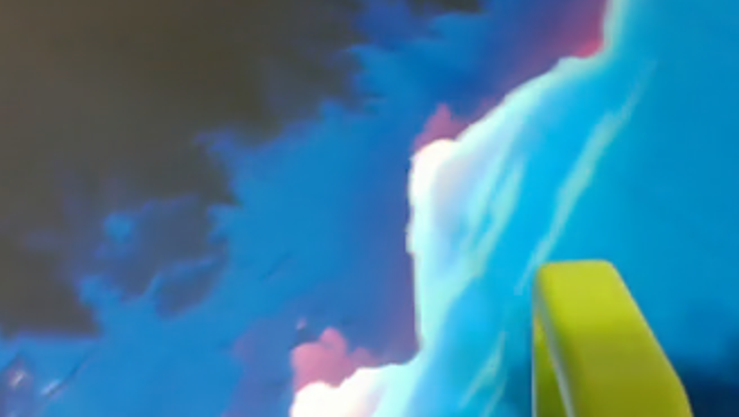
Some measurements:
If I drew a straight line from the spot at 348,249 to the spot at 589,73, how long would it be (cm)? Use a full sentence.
The segment joining the spot at 348,249 and the spot at 589,73 has a length of 18.3 centimetres.
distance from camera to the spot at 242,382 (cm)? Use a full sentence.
The estimated depth of the spot at 242,382 from the camera is 54.4 centimetres.
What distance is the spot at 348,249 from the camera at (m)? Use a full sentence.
The estimated depth of the spot at 348,249 from the camera is 0.564 metres.
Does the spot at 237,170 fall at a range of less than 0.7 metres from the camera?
Yes
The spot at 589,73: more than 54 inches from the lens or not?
No
